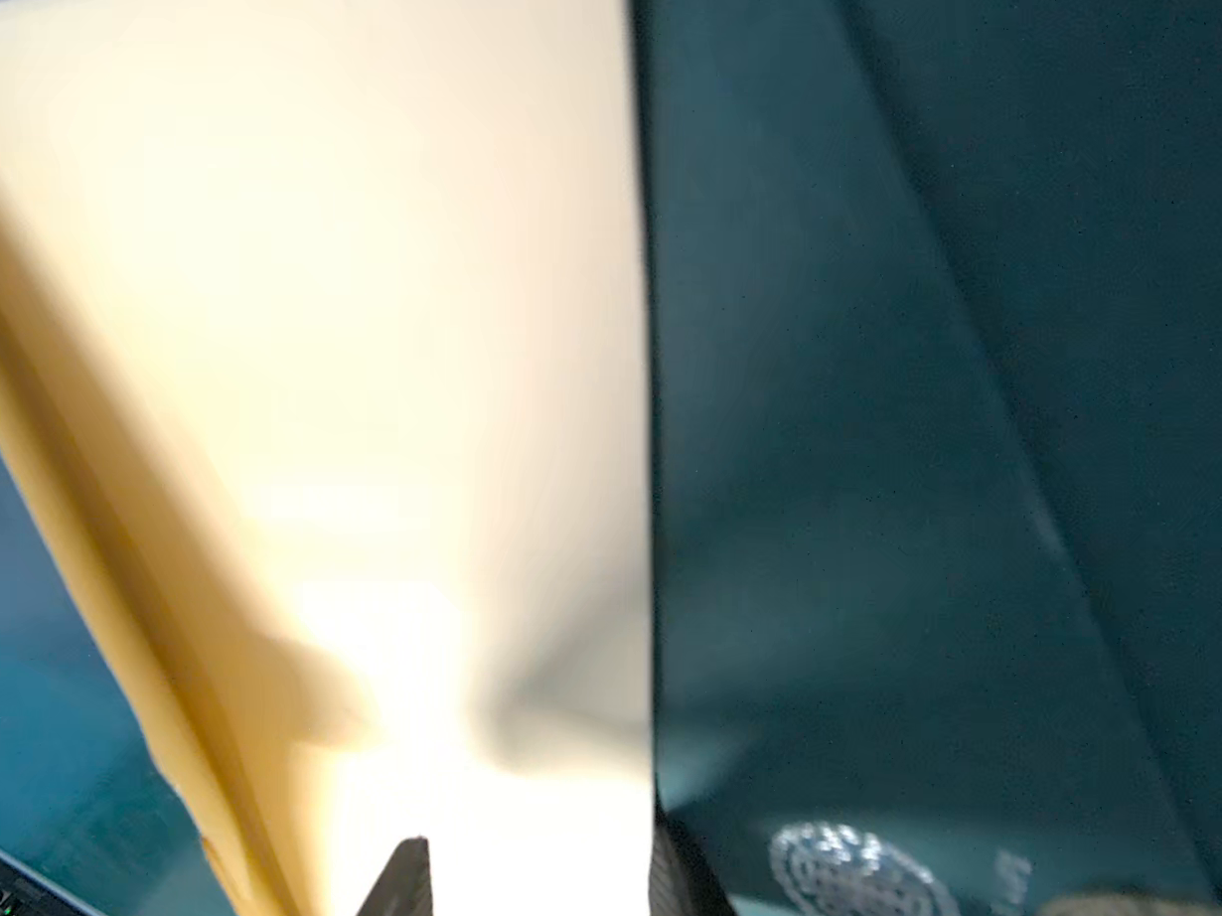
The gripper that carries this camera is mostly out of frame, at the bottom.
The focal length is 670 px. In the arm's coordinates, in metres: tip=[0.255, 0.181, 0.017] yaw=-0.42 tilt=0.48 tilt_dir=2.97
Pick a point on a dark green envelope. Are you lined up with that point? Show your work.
Dark green envelope: pixel (915, 563)
Spot straight below the gripper: (568, 807)
Offset right in the image ≈ 0.032 m
Offset up in the image ≈ 0.058 m
Image right, in the arm's axes = (cos(yaw), sin(yaw)) = (cos(-0.42), sin(-0.42)) = (0.913, -0.408)
Image up, in the arm's axes = (-sin(yaw), cos(yaw)) = (0.408, 0.913)
Move = offset right × image right + offset up × image up = 0.032 × (0.913, -0.408) + 0.058 × (0.408, 0.913) = (0.053, 0.040) m
New position = tip + move = (0.255, 0.181) + (0.053, 0.040) = (0.308, 0.221) m
Distance to move = √(0.053² + 0.040²) = 0.066 m
Lined up (within 0.02 m)? 0.066 ≥ 0.02, so no
